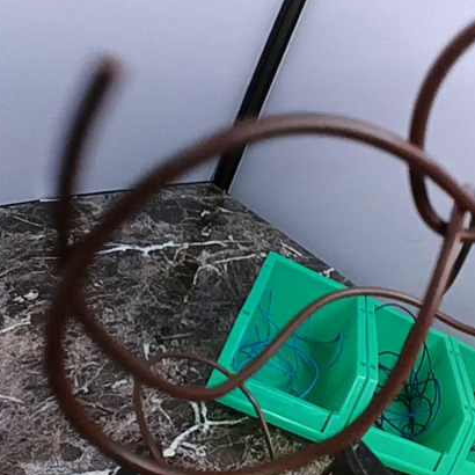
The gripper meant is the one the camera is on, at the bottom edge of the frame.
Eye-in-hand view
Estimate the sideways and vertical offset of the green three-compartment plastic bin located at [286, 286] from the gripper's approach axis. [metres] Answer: Right by 0.045 meters and down by 0.126 meters
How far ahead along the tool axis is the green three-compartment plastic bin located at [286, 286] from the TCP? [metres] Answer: 0.321 meters
